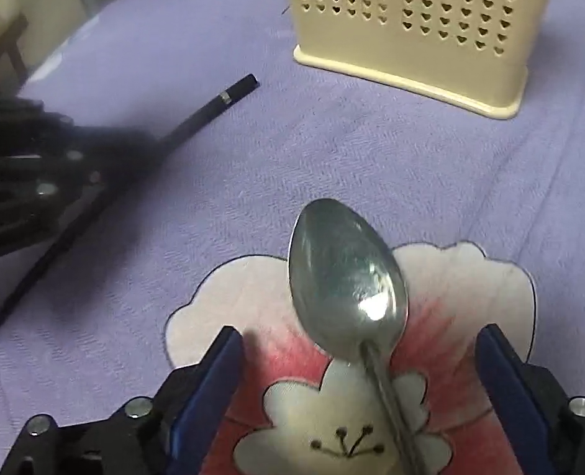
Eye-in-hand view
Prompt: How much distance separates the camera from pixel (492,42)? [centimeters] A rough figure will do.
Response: Roughly 13 cm.

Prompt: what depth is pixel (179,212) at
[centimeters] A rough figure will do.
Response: Pixel (179,212) sits about 16 cm away.

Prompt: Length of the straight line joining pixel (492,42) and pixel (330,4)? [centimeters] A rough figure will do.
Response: They're about 8 cm apart.

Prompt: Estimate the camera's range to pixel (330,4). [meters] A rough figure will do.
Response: Looks like 0.17 m.

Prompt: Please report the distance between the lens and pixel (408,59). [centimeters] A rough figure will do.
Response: Somewhere near 17 cm.

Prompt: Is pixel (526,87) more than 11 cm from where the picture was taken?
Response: yes

